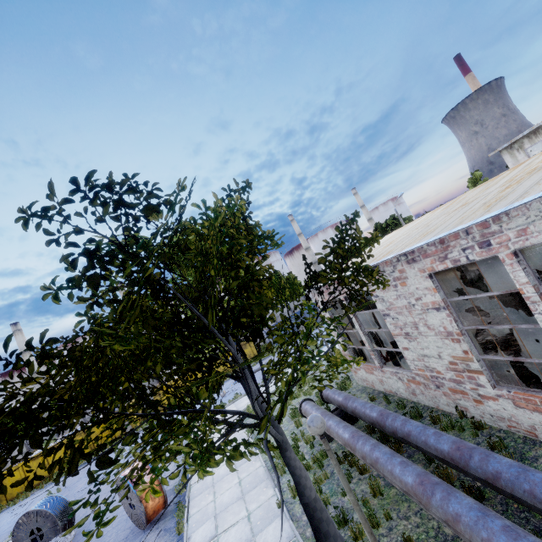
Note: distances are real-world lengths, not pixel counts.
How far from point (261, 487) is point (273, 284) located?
692 cm

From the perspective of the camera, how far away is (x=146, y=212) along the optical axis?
3012 millimetres

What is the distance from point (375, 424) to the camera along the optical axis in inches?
300

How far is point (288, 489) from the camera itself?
27.7 ft

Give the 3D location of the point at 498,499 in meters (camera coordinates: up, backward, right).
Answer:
(-4.47, -5.30, 4.45)

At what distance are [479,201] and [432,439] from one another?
590 cm

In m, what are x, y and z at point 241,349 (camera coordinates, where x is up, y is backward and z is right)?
(-4.34, -15.02, -1.62)

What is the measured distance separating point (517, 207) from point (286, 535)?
29.1 feet

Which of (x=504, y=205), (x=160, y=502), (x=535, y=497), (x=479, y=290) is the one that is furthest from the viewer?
(x=479, y=290)

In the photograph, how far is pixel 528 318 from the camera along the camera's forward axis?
8047mm

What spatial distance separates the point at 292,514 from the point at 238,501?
8.25 feet

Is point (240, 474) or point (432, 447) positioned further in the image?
point (240, 474)

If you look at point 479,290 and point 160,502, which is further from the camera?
point 479,290

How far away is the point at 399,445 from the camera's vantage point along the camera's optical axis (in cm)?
779

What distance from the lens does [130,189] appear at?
301cm

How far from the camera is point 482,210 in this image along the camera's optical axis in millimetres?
5750

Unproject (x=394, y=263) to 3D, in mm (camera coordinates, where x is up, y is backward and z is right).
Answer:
(205, -7711, 3506)

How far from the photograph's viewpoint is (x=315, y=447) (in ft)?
32.2

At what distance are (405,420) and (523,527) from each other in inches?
95.1

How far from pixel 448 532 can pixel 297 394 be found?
10050mm

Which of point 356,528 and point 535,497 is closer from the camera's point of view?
point 535,497

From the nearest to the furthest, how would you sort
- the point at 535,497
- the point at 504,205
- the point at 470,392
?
the point at 535,497 → the point at 504,205 → the point at 470,392

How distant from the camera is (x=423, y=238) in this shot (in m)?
6.98
